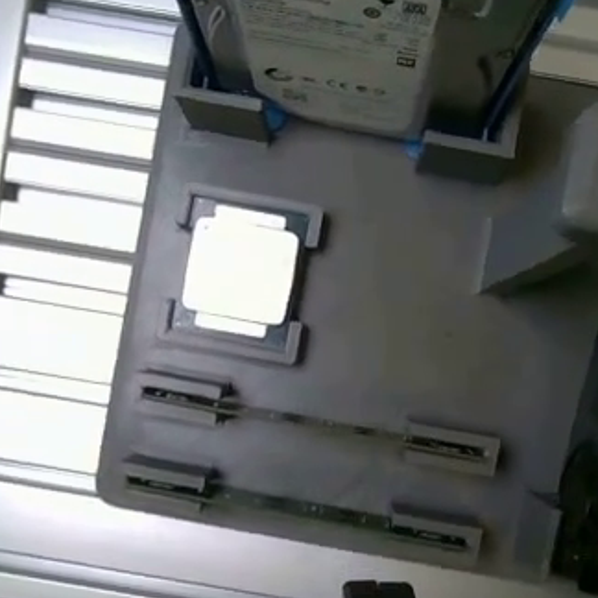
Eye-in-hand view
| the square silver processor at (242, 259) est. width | 1.7 inches |
